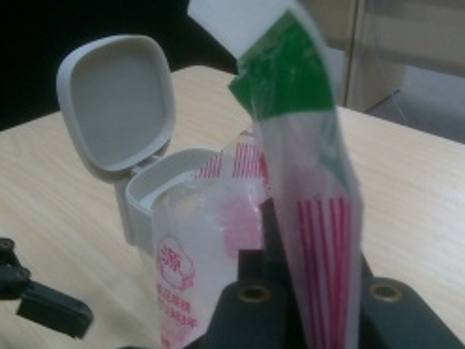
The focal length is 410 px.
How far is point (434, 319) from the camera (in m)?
0.07
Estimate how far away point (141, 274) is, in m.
0.33
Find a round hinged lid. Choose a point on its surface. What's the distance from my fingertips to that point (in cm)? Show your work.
Where the fingertips would meet: pixel (288, 220), depth ≈ 11.2 cm
Round hinged lid: pixel (115, 74), depth ≈ 23.5 cm
Ahead = object depth − fingertip depth = 23.5 − 11.2 = 12.3 cm
Right of the fingertips ≈ -9.0 cm
Down from the fingertips ≈ -7.7 cm
Distance = √(ahead² + right² + down²) = √(12.3² + (-9.0)² + (-7.7)²) = 17.1 cm
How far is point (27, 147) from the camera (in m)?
0.49
